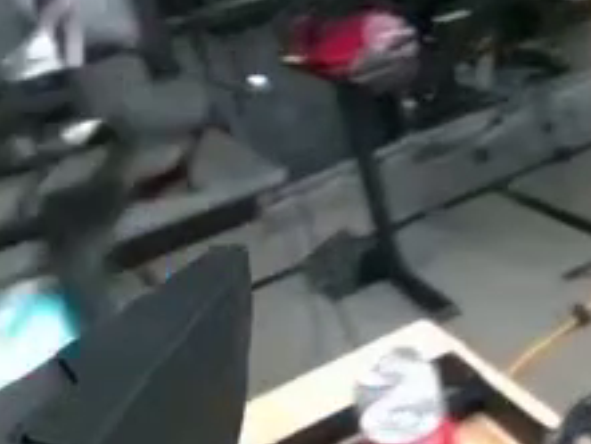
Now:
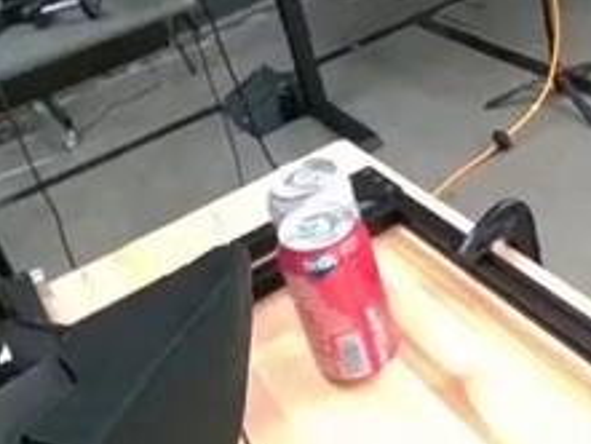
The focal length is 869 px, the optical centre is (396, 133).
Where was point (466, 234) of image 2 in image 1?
[552, 429]
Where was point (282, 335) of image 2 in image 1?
out of view
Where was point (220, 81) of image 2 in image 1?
[299, 243]
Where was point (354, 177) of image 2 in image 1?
[437, 363]
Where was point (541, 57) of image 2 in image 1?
out of view
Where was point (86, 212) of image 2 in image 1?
hidden
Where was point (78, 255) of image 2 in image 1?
hidden
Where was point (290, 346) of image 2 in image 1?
out of view
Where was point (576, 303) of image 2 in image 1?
out of view
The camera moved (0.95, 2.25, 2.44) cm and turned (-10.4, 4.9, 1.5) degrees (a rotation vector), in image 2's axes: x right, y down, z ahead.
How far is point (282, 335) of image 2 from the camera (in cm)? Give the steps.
Same point in image 1: out of view, so can't triangulate
Estimated depth ≈ 69.8 cm
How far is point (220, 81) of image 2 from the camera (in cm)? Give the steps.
Same point in image 1: (299, 243)
Lens distortion: small
Without the rotation = (299, 243) rotated by (10.4, -4.9, -1.5) degrees = (224, 88)
Disparity in y = 88 - 81 = 7 px, too small to triangulate
Estimated depth ≈ 339.0 cm
